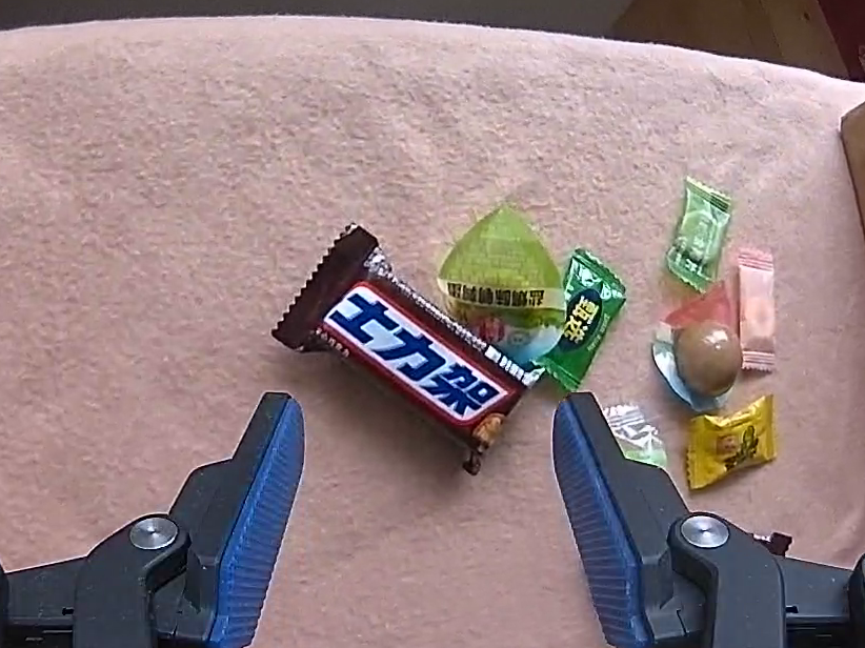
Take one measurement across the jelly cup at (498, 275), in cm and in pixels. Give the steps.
Actual size ≈ 4.3 cm
Opposite edges: (460, 237), (559, 336)
Apparent size = sqrt((559 - 460)^2 + (336 - 237)^2) = 140 px
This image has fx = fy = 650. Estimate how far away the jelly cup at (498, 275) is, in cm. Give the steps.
Depth = focal length * actual size / apparent size = 650 * 4.3 / 140 = 20.0 cm
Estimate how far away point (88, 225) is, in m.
0.186
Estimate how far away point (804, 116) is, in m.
0.284
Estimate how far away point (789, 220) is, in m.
0.261
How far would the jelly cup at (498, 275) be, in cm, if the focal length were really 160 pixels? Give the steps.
Depth = focal length * actual size / apparent size = 160 * 4.3 / 140 = 4.9 cm
